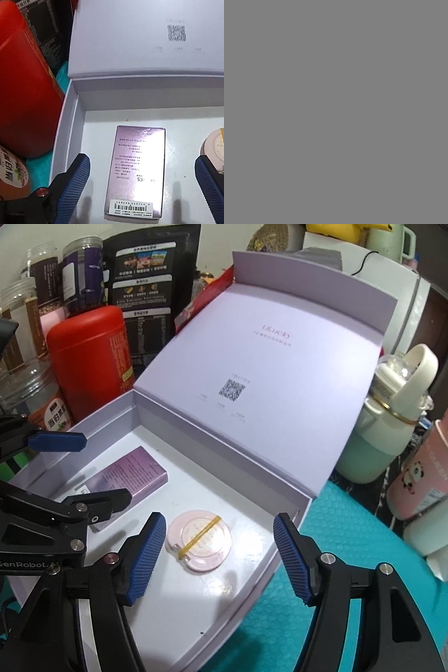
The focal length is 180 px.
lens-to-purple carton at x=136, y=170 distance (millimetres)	151
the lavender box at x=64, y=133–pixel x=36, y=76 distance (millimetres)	55
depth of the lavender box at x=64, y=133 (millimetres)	150
